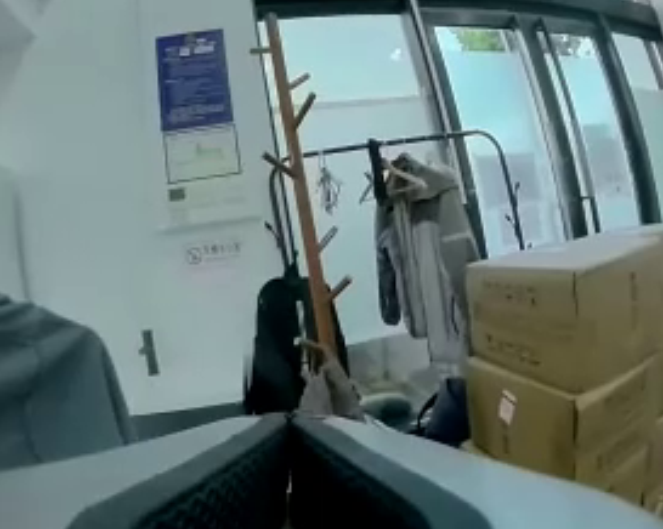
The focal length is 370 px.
In this image, the depth of the spot at column 42, row 239 is roughly 1.22 m.
Comparing how far the spot at column 117, row 258 and the spot at column 625, row 219 are from the camera, the nearer is the spot at column 117, row 258.
Relative to the spot at column 588, row 331, the spot at column 163, row 340 is further back by 0.71 m.
The spot at column 149, row 161 lies at roughly 1.30 m from the camera.
Relative to the camera, the spot at column 367, row 205 sits at a depth of 1.81 m.
